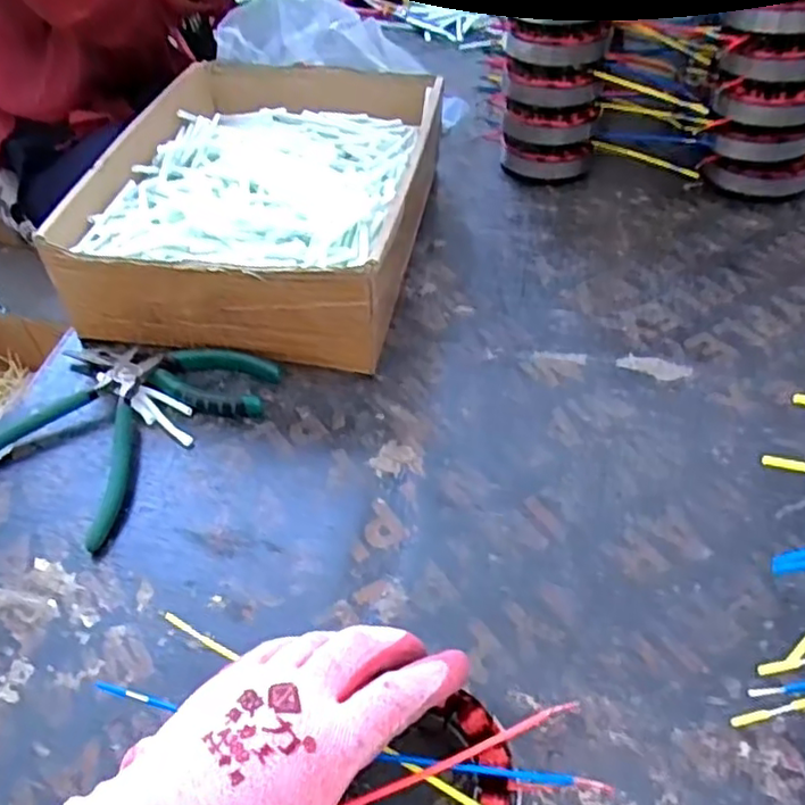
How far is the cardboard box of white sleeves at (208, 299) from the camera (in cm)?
61.2
